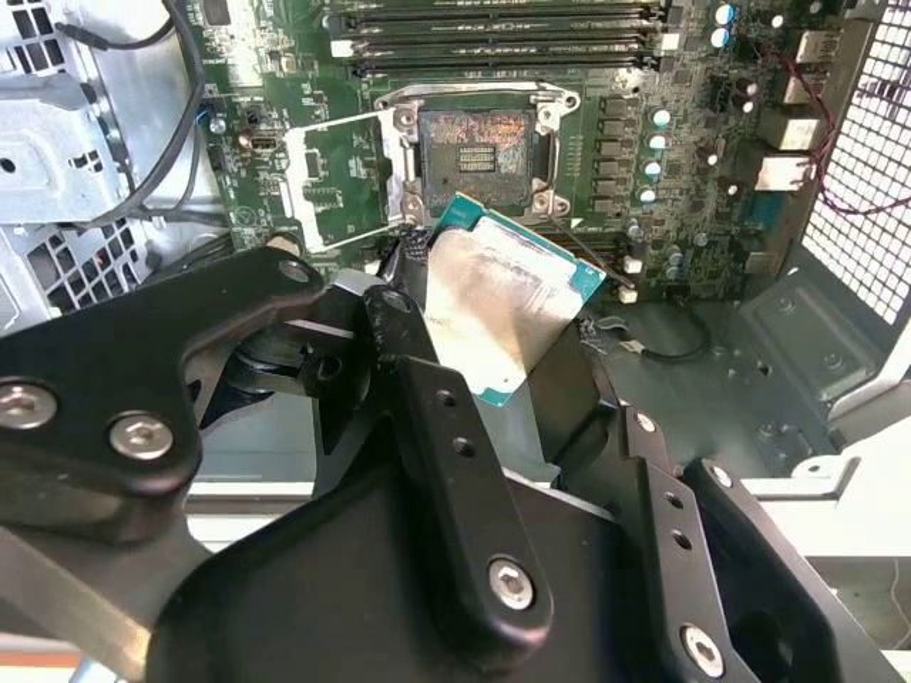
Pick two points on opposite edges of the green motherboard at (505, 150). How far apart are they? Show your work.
Actual size: about 30.0 cm
Opposite edges: (209, 150), (809, 150)
Size in pixels = 809 - 209 = 600 px
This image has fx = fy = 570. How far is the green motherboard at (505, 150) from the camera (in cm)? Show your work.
Distance from the camera = focal length * actual size / size in pixels = 570 * 30.0 / 600 = 28.5 cm
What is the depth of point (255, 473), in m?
0.235
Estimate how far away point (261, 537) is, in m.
0.063
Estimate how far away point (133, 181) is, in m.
0.322
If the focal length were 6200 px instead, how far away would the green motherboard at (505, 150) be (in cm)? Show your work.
Distance from the camera = focal length * actual size / size in pixels = 6200 * 30.0 / 600 = 310.0 cm
